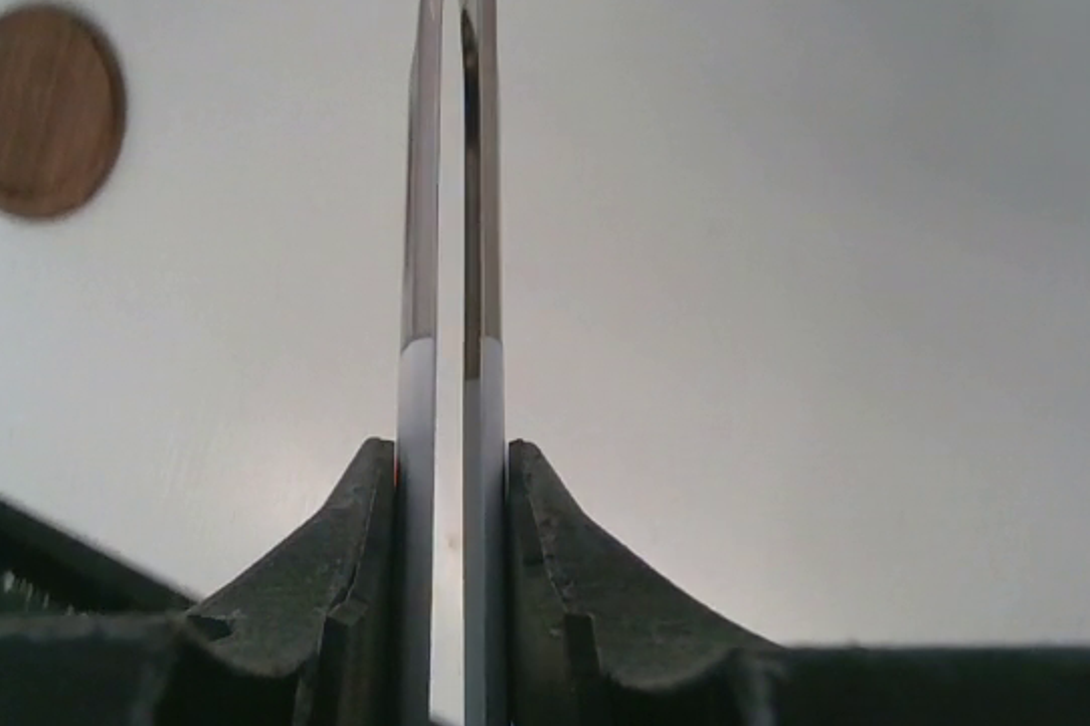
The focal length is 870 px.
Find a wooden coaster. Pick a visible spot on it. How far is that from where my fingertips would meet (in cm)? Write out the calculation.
Where the fingertips would meet: pixel (456, 456), depth ~ 14.9 cm
Wooden coaster: pixel (35, 95), depth ~ 36.4 cm
Forward = object depth - fingertip depth = 36.4 - 14.9 = 21.5 cm
Right of the fingertips ~ -18.0 cm
Down from the fingertips ~ -12.8 cm
Straight-line distance = sqrt(forward**2 + right**2 + down**2) = sqrt(21.5**2 + (-18.0)**2 + (-12.8)**2) = 30.8 cm
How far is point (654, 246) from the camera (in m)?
0.295
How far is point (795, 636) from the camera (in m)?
0.291
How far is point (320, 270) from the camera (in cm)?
33.5
